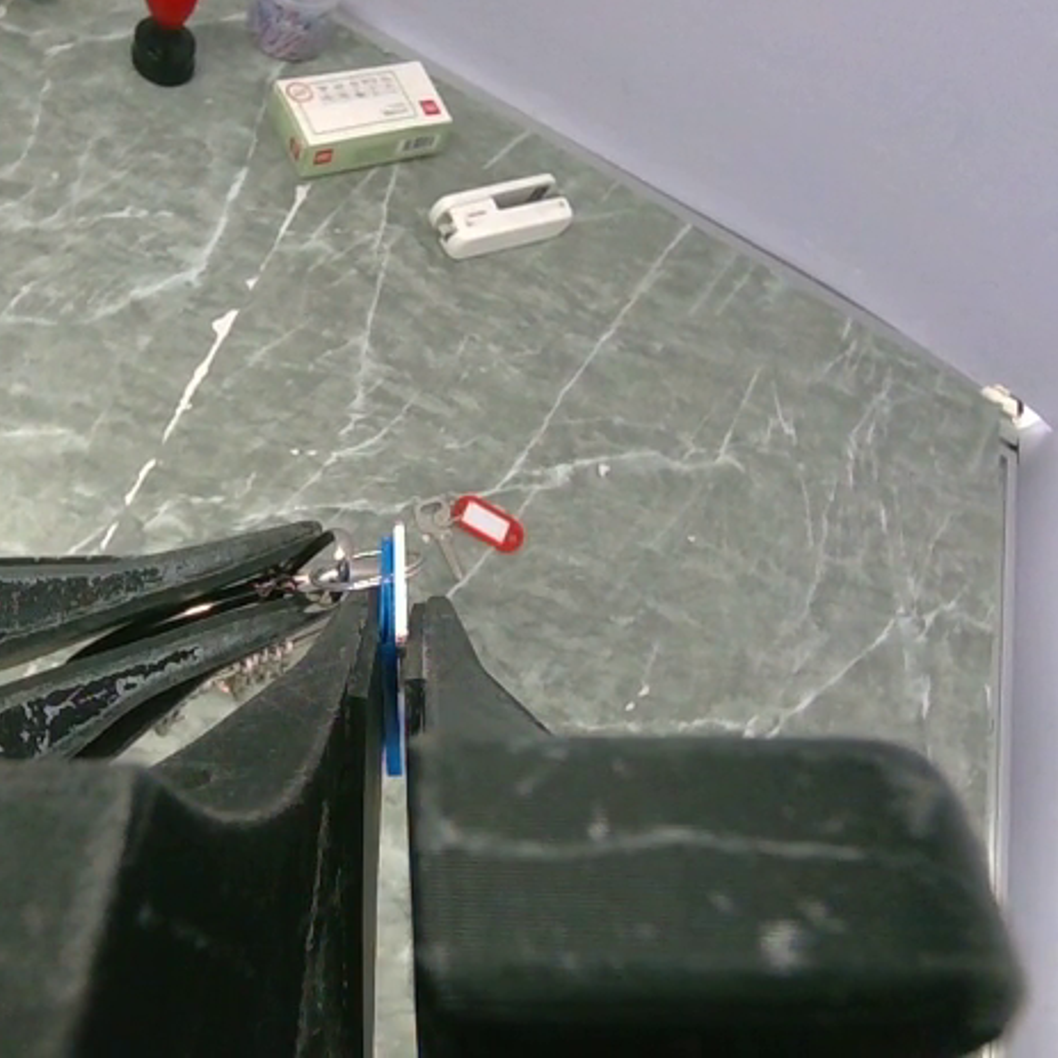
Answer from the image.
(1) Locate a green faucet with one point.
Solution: I can't tell, because I don't see any green faucet.
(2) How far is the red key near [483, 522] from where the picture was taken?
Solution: About 55.3 cm.
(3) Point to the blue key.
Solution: [387, 624]
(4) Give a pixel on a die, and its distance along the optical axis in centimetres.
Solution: I can't answer that: there isn't a die in the photo.
